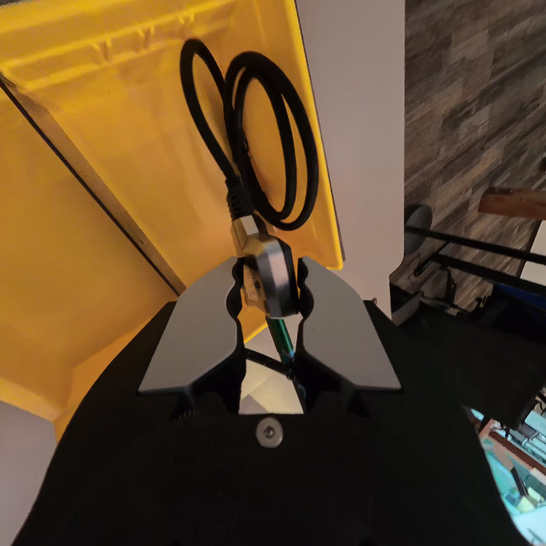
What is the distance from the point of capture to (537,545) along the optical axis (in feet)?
12.129

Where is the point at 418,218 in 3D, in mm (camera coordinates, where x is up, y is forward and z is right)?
(391, 1646, 1047)

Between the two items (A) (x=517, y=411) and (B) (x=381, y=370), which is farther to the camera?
(A) (x=517, y=411)

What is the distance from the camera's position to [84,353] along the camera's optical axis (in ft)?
0.773

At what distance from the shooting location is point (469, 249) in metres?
2.570

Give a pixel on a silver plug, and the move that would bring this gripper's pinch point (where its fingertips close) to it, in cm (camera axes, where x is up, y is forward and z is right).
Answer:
[246, 229], offset (1.9, -0.8, -1.4)

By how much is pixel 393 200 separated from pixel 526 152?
10.766 feet

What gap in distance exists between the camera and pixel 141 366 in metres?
0.069

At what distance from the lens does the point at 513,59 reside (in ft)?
5.334

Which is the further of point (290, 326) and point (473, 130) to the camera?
point (473, 130)

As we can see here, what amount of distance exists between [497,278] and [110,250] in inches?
95.40

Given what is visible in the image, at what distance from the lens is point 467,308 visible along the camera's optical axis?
3.383m

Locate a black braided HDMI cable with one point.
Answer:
(267, 133)

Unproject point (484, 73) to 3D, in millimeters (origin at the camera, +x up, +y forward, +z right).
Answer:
(1323, 1522, 1406)

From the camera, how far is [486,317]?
1968mm

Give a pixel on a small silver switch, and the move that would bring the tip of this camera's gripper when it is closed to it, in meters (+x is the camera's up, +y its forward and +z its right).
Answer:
[276, 279], offset (-0.010, -0.036, 0.003)

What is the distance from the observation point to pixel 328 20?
0.232 metres

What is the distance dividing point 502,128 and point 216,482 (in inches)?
115.90

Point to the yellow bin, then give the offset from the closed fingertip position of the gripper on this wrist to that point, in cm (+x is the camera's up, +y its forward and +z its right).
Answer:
[118,148], offset (9.5, 4.2, -12.5)

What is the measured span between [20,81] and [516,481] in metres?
4.759

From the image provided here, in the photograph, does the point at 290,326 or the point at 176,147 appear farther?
the point at 290,326
